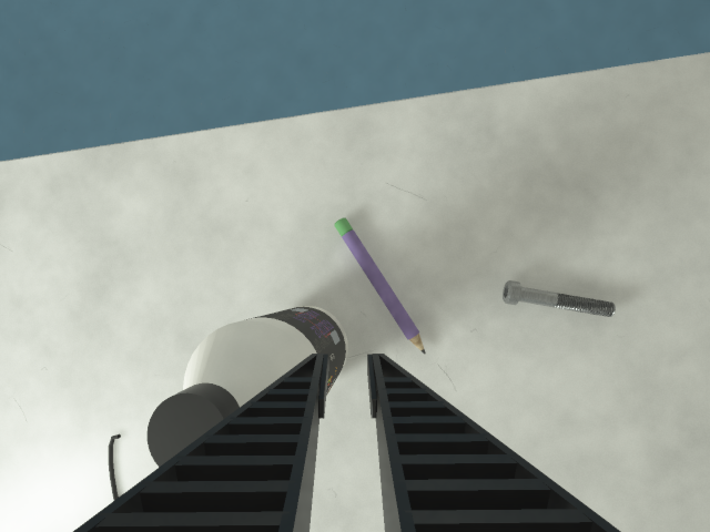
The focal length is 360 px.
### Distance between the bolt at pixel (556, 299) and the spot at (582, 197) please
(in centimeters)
approx. 8.7 cm

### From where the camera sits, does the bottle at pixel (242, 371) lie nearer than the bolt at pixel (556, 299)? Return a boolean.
true

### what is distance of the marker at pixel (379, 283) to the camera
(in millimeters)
approx. 289 mm

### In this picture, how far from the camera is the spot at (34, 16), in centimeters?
approx. 127.5 cm

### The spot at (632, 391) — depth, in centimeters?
approx. 27.6 cm

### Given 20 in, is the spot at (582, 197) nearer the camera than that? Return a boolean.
true

